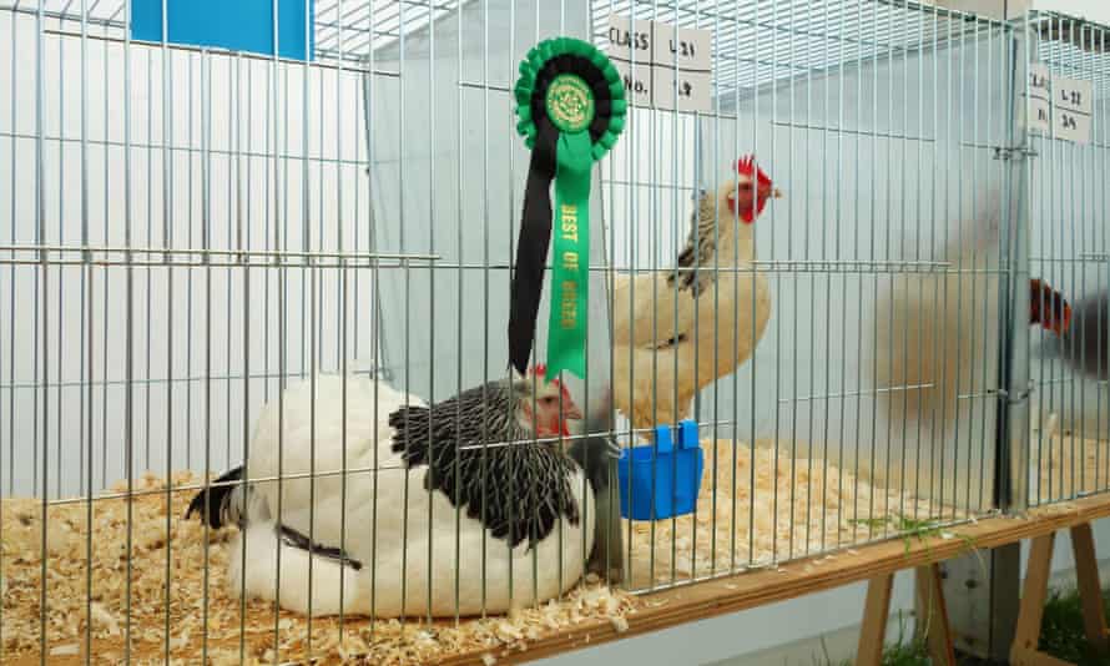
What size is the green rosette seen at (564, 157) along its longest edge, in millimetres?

288 mm

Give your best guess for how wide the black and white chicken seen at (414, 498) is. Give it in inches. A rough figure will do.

7 in

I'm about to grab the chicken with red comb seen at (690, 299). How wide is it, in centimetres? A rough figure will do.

18 cm

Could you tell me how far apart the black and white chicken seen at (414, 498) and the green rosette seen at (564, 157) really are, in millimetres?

318 mm

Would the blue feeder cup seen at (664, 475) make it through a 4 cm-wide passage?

no

